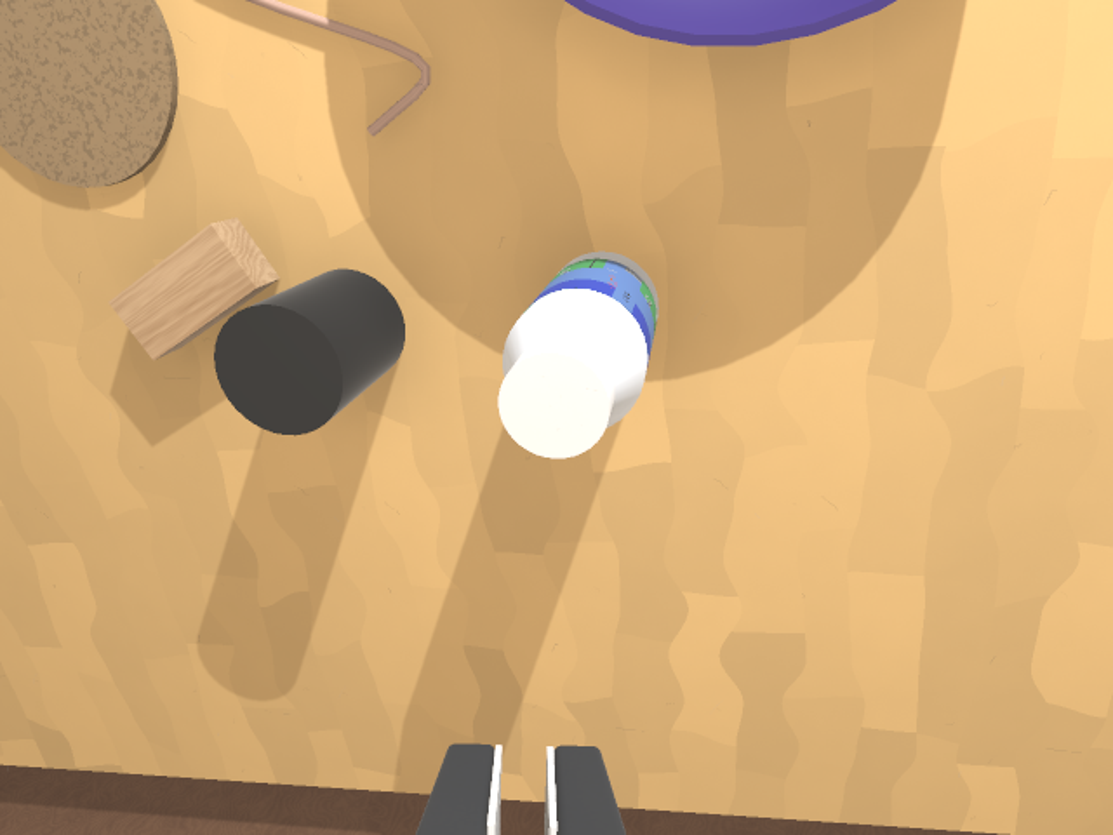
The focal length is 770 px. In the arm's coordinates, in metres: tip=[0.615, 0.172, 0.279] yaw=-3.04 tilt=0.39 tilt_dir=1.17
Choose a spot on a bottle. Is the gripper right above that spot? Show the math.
Bottle: at (578, 355)
Spot straight below the gripper: (627, 394)
Gap right in the picture: about -0.006 m
Gap up in the picture: about 0.049 m
Picture right, in the arm's axes = (cos(yaw), sin(yaw)) = (cos(-3.04), sin(-3.04)) = (-0.995, -0.101)
Picture up, in the arm's axes = (-sin(yaw), cos(yaw)) = (0.101, -0.995)
Move = gap right * picture right + gap up * picture up = -0.006 * (-0.995, -0.101) + 0.049 * (0.101, -0.995) = (0.011, -0.048) m
New position = tip + move = (0.615, 0.172) + (0.011, -0.048) = (0.626, 0.124) m
Distance to move = sqrt(0.011^2 + (-0.048)^2) = 0.049 m
Lined up (within 0.02 m)? 0.049 >= 0.02, so no
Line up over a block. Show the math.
Block: at (193, 287)
Spot straight below the gripper: (627, 394)
Gap right in the picture: about -0.175 m
Gap up in the picture: about 0.035 m
Picture right, in the arm's axes = (cos(yaw), sin(yaw)) = (cos(-3.04), sin(-3.04)) = (-0.995, -0.101)
Picture up, in the arm's axes = (-sin(yaw), cos(yaw)) = (0.101, -0.995)
Move = gap right * picture right + gap up * picture up = -0.175 * (-0.995, -0.101) + 0.035 * (0.101, -0.995) = (0.178, -0.017) m
New position = tip + move = (0.615, 0.172) + (0.178, -0.017) = (0.793, 0.155) m
Distance to move = sqrt(0.178^2 + (-0.017)^2) = 0.179 m
Lined up before moving (within 0.02 m)? 0.179 >= 0.02, so no
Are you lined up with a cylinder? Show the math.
Cylinder: at (308, 350)
Spot straight below the gripper: (627, 394)
Gap right in the picture: about -0.106 m
Gap up in the picture: about 0.028 m
Picture right, in the arm's axes = (cos(yaw), sin(yaw)) = (cos(-3.04), sin(-3.04)) = (-0.995, -0.101)
Picture up, in the arm's axes = (-sin(yaw), cos(yaw)) = (0.101, -0.995)
Move = gap right * picture right + gap up * picture up = -0.106 * (-0.995, -0.101) + 0.028 * (0.101, -0.995) = (0.108, -0.017) m
New position = tip + move = (0.615, 0.172) + (0.108, -0.017) = (0.723, 0.155) m
Distance to move = sqrt(0.108^2 + (-0.017)^2) = 0.109 m
Lined up (within 0.02 m)? 0.109 >= 0.02, so no
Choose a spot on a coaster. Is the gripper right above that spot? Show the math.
Coaster: at (86, 87)
Spot straight below the gripper: (627, 394)
Gap right in the picture: about -0.219 m
Gap up in the picture: about 0.108 m
Picture right, in the arm's axes = (cos(yaw), sin(yaw)) = (cos(-3.04), sin(-3.04)) = (-0.995, -0.101)
Picture up, in the arm's axes = (-sin(yaw), cos(yaw)) = (0.101, -0.995)
Move = gap right * picture right + gap up * picture up = -0.219 * (-0.995, -0.101) + 0.108 * (0.101, -0.995) = (0.229, -0.085) m
New position = tip + move = (0.615, 0.172) + (0.229, -0.085) = (0.844, 0.087) m
Distance to move = sqrt(0.229^2 + (-0.085)^2) = 0.244 m
Lined up (within 0.02 m)? 0.244 >= 0.02, so no
